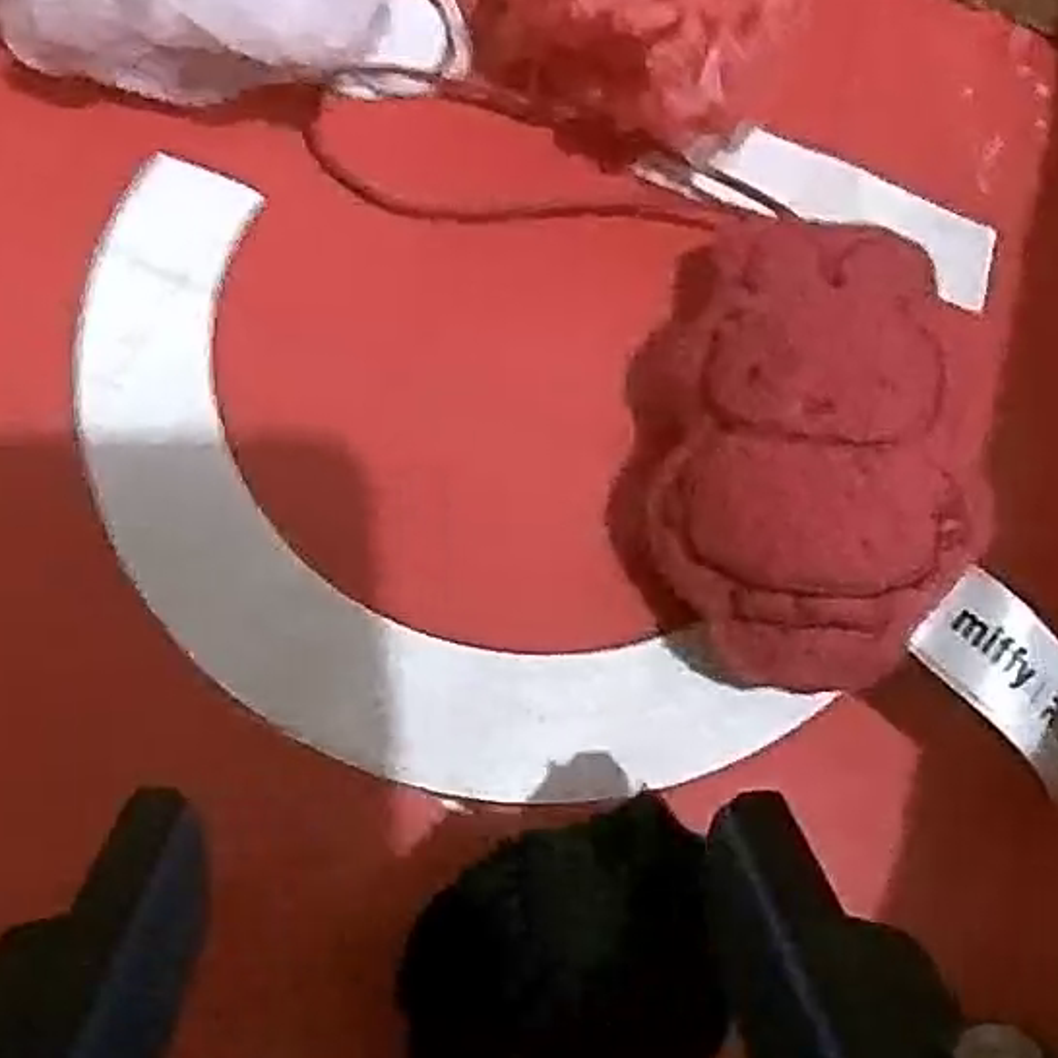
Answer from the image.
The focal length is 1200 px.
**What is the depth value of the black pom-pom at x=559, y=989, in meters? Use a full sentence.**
The distance between the lens and the black pom-pom at x=559, y=989 is 0.117m.

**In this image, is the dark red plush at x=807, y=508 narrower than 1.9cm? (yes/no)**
no

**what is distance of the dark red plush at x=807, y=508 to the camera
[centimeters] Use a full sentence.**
Seen from the camera, the dark red plush at x=807, y=508 lies at a depth of 13.9cm.

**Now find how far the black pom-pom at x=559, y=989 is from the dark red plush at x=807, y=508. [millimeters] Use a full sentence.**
The real-world distance between the dark red plush at x=807, y=508 and the black pom-pom at x=559, y=989 is approximately 63mm.

